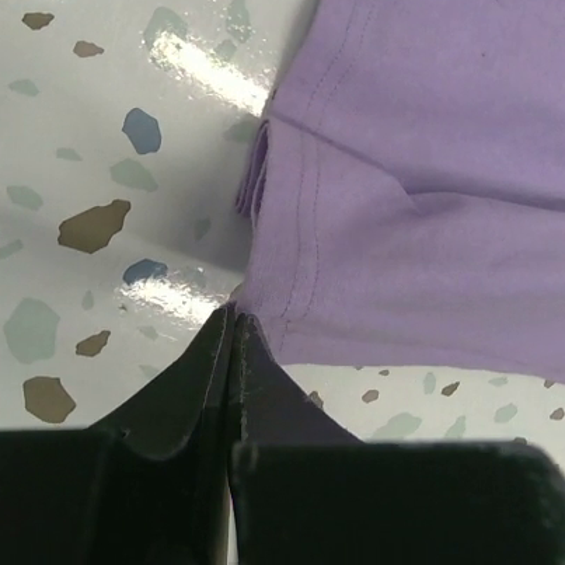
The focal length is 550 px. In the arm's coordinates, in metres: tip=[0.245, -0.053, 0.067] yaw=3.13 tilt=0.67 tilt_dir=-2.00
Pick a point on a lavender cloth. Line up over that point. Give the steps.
Lavender cloth: at (473, 192)
Spot straight below the gripper: (192, 262)
Offset right in the image ≈ 0.121 m
Offset up in the image ≈ 0.021 m
Image right, in the arm's axes = (cos(yaw), sin(yaw)) = (cos(3.13), sin(3.13)) = (-1.000, 0.012)
Image up, in the arm's axes = (-sin(yaw), cos(yaw)) = (-0.012, -1.000)
Move = offset right × image right + offset up × image up = 0.121 × (-1.000, 0.012) + 0.021 × (-0.012, -1.000) = (-0.121, -0.020) m
Target = tip + move = (0.245, -0.053) + (-0.121, -0.020) = (0.124, -0.073) m
Length of the move = √((-0.121)² + (-0.020)²) = 0.123 m
Lined up before the move (within 0.02 m)? 0.123 ≥ 0.02, so no
